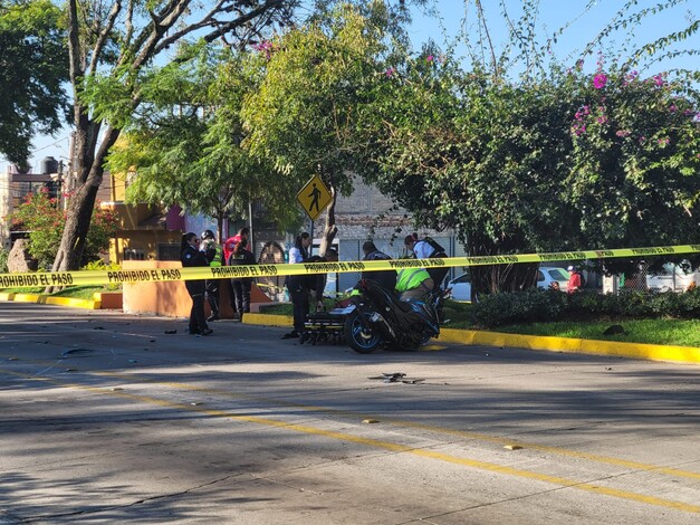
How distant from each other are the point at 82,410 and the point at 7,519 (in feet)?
12.9

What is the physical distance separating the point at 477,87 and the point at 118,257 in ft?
113

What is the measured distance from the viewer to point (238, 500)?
6398 millimetres

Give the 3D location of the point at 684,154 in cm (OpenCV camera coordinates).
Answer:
(556, -179, 1709)

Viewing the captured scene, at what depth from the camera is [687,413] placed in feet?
31.3

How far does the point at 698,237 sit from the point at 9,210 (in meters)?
59.2

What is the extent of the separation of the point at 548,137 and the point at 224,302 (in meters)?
8.48

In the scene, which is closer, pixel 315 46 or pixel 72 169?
pixel 315 46

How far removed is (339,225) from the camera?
4041 centimetres

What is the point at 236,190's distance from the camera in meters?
29.5

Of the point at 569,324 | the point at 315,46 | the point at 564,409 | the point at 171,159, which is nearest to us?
the point at 564,409

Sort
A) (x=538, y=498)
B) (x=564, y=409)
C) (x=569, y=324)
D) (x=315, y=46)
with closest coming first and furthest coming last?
(x=538, y=498), (x=564, y=409), (x=569, y=324), (x=315, y=46)

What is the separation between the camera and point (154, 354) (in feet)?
49.8

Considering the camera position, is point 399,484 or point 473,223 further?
point 473,223

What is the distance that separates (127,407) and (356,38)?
47.5ft

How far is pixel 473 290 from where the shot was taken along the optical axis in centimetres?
2189

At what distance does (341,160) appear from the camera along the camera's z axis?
20984 mm

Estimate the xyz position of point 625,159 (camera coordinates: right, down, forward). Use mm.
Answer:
(4672, -1750, 17438)

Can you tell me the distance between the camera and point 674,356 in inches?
567

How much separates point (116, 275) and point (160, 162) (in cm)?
1767

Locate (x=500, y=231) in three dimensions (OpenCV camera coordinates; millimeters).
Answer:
(2830, -577, 19328)

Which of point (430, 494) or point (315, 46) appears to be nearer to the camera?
point (430, 494)

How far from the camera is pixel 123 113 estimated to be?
2958 centimetres
